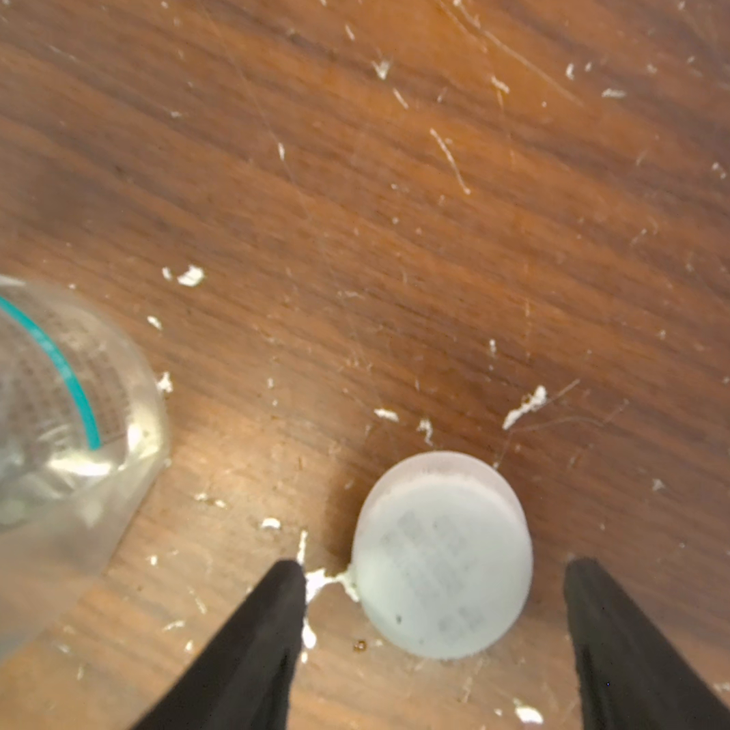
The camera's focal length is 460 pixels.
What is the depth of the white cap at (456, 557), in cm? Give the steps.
Physical size ≈ 3.9 cm
Edges: (353, 540), (532, 570)
Size in pixels = √((532 − 353)² + (570 − 540)²) = 181 px
Distance from the camera = focal length × physical size / size in pixels = 460 × 3.9 / 181 = 9.9 cm
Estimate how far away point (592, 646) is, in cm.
8.1
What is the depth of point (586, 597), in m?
0.084
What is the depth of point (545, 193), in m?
0.108
